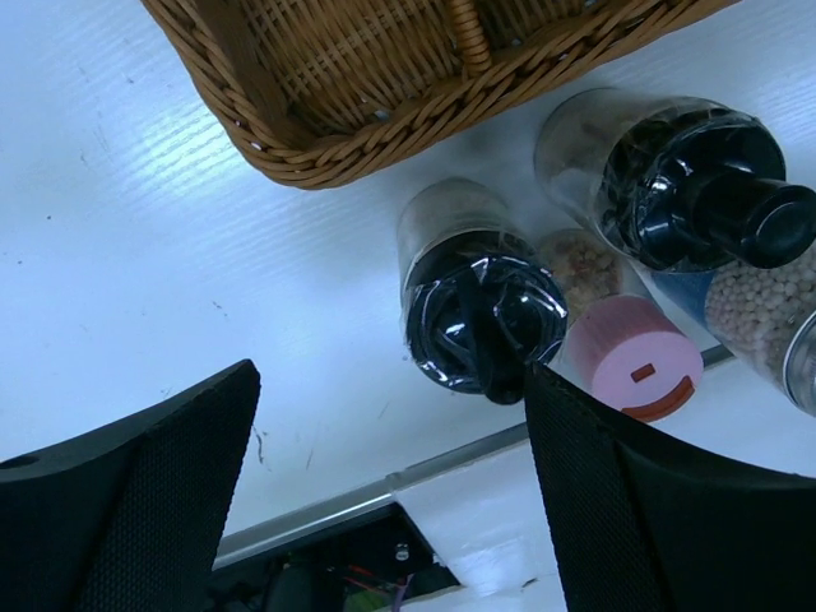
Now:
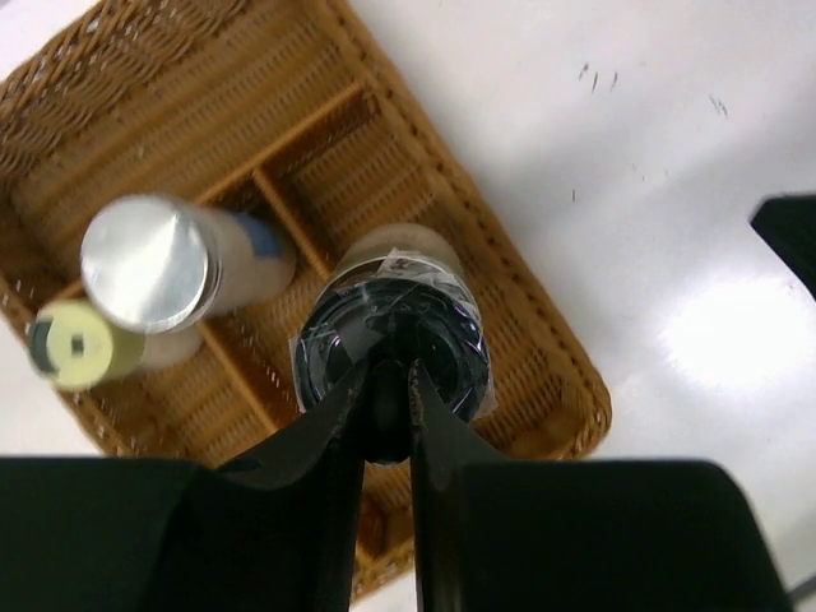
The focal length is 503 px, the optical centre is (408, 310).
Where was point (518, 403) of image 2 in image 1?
out of view
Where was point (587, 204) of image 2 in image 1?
out of view
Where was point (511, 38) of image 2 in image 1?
out of view
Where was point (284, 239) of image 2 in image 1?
out of view
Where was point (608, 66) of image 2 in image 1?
out of view
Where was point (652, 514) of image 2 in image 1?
on the gripper
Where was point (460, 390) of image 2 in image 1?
moved
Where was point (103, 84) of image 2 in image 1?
out of view
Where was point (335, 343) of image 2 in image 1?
moved
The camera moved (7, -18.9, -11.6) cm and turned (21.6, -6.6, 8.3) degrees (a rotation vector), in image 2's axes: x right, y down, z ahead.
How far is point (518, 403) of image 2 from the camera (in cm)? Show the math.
Same point in image 1: out of view, so can't triangulate
Depth ≈ 36.3 cm
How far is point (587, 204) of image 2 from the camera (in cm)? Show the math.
Same point in image 1: out of view, so can't triangulate
Depth ≈ 35.8 cm
